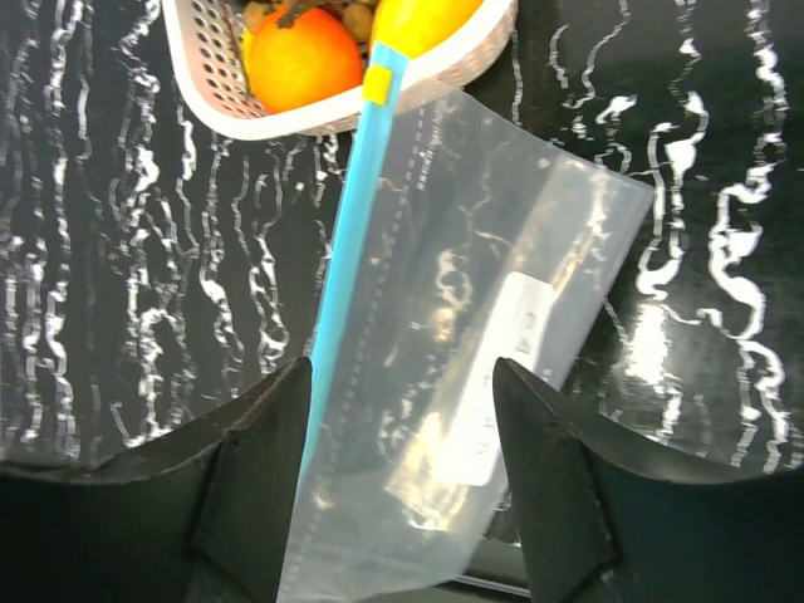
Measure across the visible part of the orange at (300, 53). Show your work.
Real size ≈ 7.2 cm
Edges: (249, 71), (351, 37)
Apparent size = sqrt((351 - 249)^2 + (71 - 37)^2) = 108 px
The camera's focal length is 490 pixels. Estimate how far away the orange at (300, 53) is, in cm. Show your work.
Distance = focal length * real size / apparent size = 490 * 7.2 / 108 = 32.7 cm
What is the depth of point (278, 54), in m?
0.31
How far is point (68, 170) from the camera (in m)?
0.50
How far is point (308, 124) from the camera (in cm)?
28.9
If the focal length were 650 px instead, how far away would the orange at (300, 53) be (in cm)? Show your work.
Distance = focal length * real size / apparent size = 650 * 7.2 / 108 = 43.3 cm
